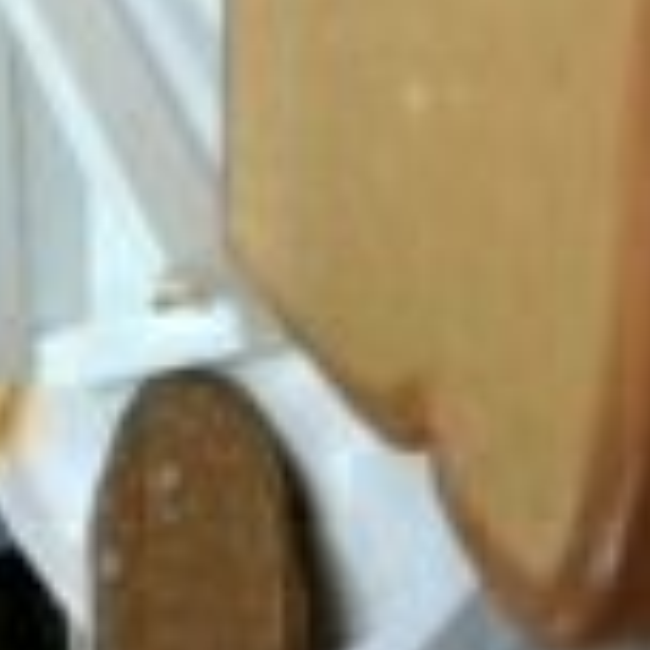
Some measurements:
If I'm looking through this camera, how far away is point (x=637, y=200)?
Depth: 7 cm.

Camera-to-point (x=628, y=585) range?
Roughly 7 cm.

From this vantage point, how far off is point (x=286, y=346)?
Looks like 16 cm.

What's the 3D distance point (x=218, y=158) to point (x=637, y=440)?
My estimate is 9 cm.

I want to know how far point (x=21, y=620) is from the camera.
73 cm, roughly.

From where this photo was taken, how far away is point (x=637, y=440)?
It's about 7 cm away.

